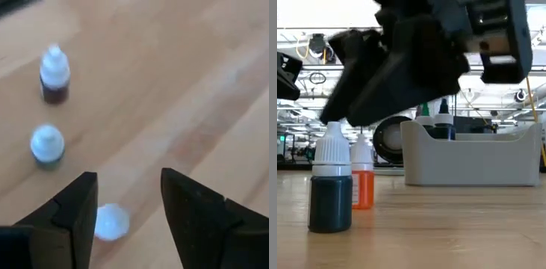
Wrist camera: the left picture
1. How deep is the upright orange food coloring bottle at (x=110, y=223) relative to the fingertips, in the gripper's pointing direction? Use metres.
Roughly 0.025 metres.
